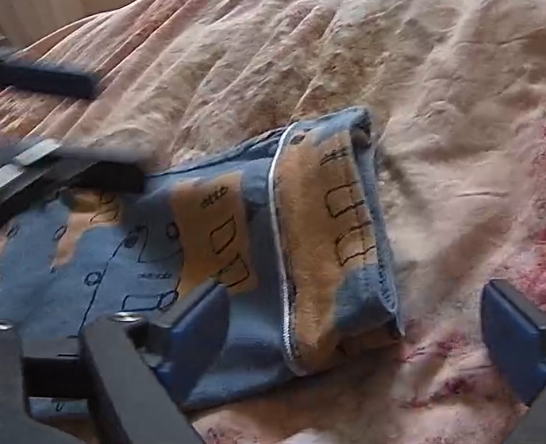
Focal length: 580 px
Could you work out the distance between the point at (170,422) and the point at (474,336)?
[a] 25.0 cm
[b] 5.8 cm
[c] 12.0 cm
[c]
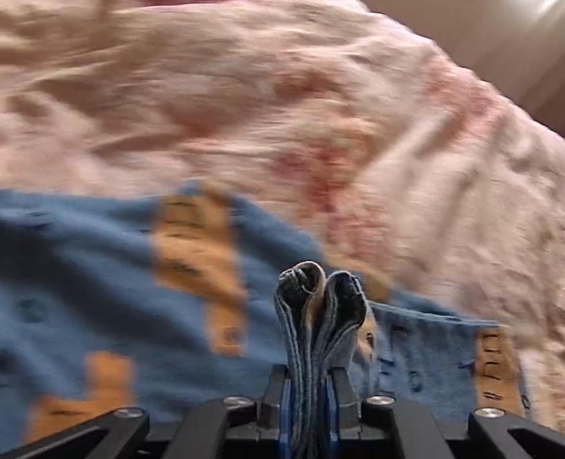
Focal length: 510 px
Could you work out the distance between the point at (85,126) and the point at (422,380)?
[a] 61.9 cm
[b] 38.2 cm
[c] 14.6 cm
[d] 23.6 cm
[d]
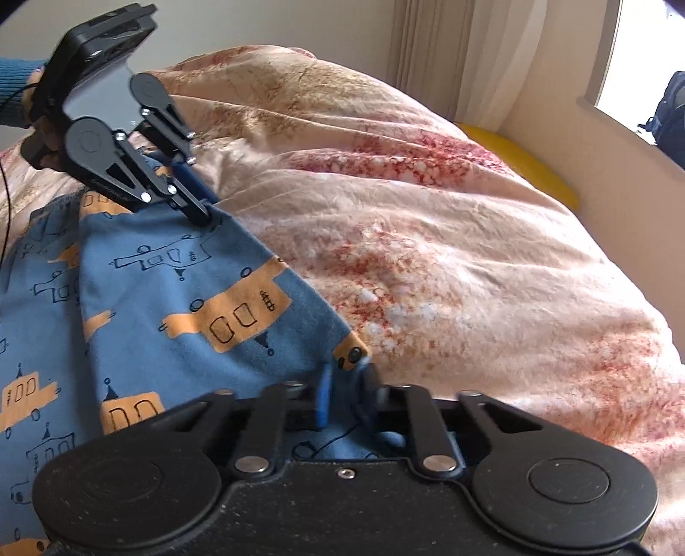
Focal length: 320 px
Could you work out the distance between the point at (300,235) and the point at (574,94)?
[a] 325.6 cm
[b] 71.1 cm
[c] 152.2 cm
[c]
